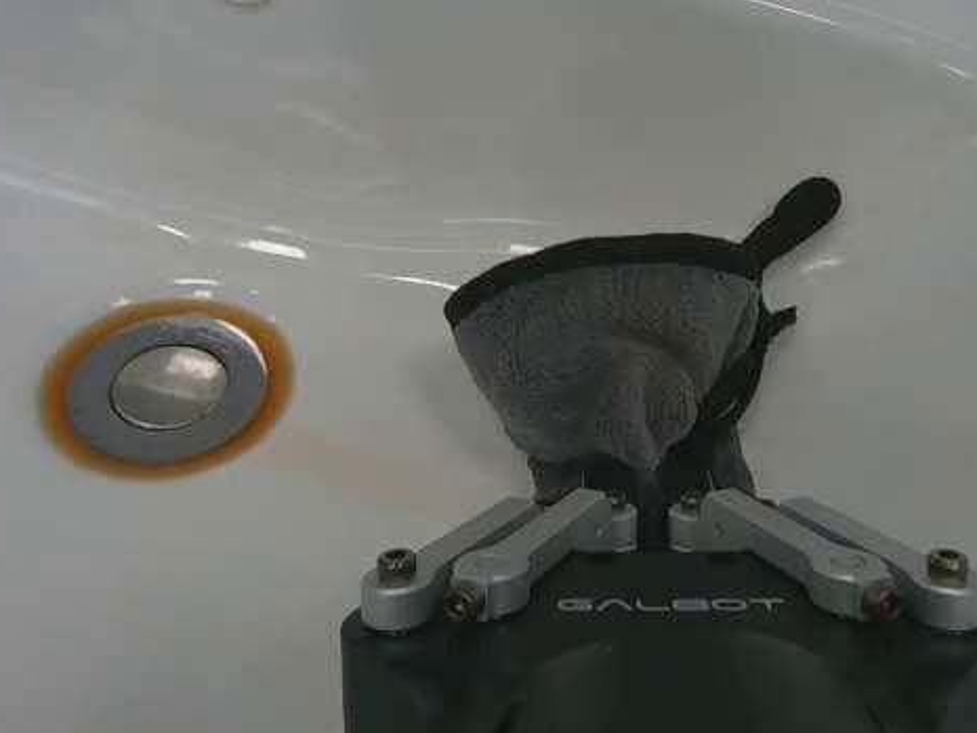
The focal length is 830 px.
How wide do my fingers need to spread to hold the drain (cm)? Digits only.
5.9
